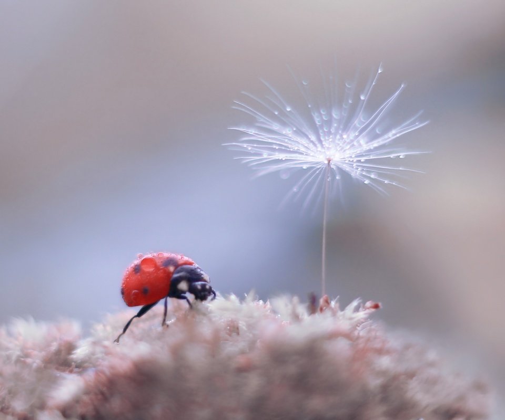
<question>Depth reading at the dandelion seed? Report lengths in centimeters. Roughly is fine.</question>
<answer>Its depth is about 6cm.</answer>
<question>What depth would a depth sensor at the camera report for the dandelion seed stem? Report lengths in centimeters. Roughly is fine.</question>
<answer>The camera is 5cm from the dandelion seed stem.</answer>
<question>Work out how far the ladybug shell at [150, 277] is from the spot at [188, 352]. Report lengths in centimeters. Roughly is fine.</question>
<answer>Around 1cm.</answer>
<question>Is the gap between the camera and the ladybug shell smaller than 7cm? (yes/no)</question>
<answer>Yes.</answer>
<question>Estimate depth: the spot at [321, 348]. Report lengths in centimeters. Roughly is fine.</question>
<answer>4cm from the camera.</answer>
<question>Less than 2.3cm between the lens and the spot at [370, 171]? (yes/no)</question>
<answer>No.</answer>
<question>The spot at [199, 287] is less than 10cm from camera, true? (yes/no)</question>
<answer>Yes.</answer>
